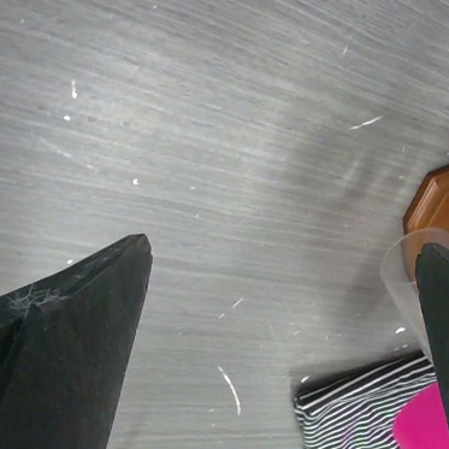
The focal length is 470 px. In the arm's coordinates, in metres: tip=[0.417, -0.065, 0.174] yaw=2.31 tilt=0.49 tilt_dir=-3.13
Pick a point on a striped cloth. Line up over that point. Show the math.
Striped cloth: at (346, 418)
Where the gripper would land: (195, 92)
Error right in the image ≈ 0.124 m
Error up in the image ≈ -0.365 m
Image right, in the arm's axes = (cos(yaw), sin(yaw)) = (cos(2.31), sin(2.31)) = (-0.674, 0.739)
Image up, in the arm's axes = (-sin(yaw), cos(yaw)) = (-0.739, -0.674)
Move = error right · image right + error up · image up = 0.124 · (-0.674, 0.739) + (-0.365) · (-0.739, -0.674) = (0.186, 0.338) m
Goal = tip + move = (0.417, -0.065) + (0.186, 0.338) = (0.603, 0.273) m
Length of the move = √(0.186² + 0.338²) = 0.386 m
Lined up before the move (within 0.02 m)? 0.386 ≥ 0.02, so no
